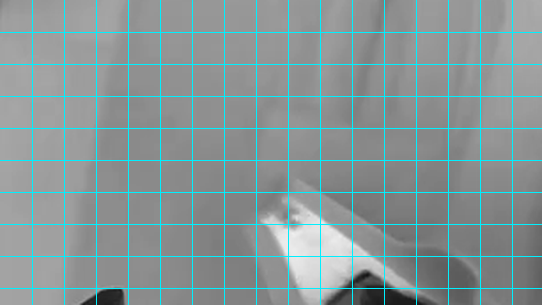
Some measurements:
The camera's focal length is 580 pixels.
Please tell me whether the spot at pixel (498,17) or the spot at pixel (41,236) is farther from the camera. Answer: the spot at pixel (41,236)
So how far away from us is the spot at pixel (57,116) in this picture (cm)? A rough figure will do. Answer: about 16 cm
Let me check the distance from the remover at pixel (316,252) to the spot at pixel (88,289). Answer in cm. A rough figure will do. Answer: about 7 cm
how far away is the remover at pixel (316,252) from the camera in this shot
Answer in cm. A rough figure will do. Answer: about 13 cm
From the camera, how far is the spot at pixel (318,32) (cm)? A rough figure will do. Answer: about 15 cm
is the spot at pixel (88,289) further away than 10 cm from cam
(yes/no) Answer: yes
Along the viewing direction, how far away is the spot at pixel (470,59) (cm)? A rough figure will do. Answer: about 14 cm
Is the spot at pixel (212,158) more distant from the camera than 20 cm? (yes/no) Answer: no
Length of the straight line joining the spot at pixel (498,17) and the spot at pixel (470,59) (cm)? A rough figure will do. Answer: about 1 cm
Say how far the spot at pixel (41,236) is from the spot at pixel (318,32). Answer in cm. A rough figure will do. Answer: about 10 cm
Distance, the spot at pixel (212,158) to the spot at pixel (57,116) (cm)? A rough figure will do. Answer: about 5 cm
